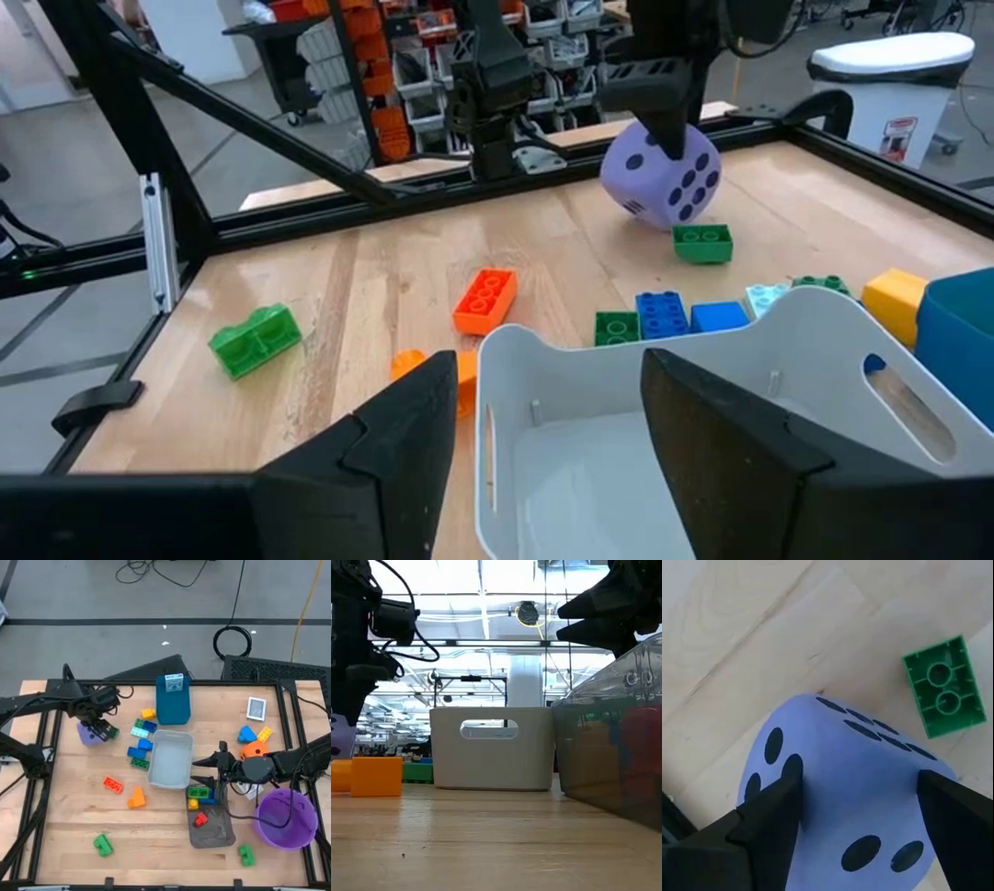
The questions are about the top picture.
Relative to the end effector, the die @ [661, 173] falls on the right.
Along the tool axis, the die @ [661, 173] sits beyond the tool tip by 0.33 m.
